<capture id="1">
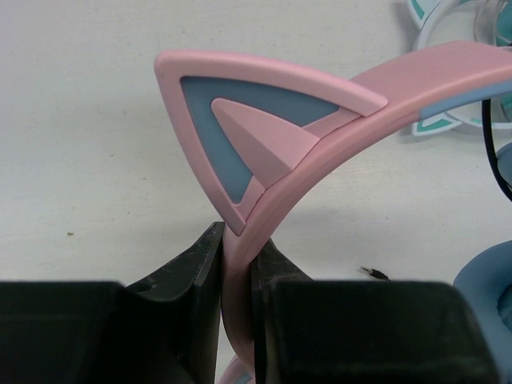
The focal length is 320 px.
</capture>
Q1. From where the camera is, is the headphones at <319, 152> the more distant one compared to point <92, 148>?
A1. Nope.

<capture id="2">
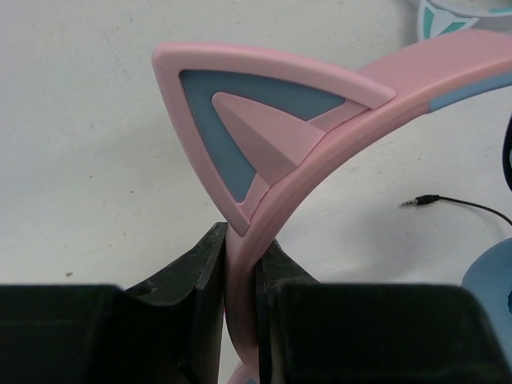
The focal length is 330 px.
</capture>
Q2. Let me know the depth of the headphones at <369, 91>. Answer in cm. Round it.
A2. 7 centimeters.

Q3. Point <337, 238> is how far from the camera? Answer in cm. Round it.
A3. 31 centimeters.

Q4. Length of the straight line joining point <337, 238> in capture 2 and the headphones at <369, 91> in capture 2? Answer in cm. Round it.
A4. 25 centimeters.

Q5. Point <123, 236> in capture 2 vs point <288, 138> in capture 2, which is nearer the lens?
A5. Point <288, 138> in capture 2.

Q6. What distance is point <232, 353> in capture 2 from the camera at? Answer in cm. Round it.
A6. 31 centimeters.

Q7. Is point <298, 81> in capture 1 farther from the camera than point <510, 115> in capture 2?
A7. Nope.

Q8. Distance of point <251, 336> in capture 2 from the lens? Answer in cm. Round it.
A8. 12 centimeters.

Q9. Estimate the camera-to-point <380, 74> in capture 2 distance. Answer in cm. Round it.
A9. 8 centimeters.

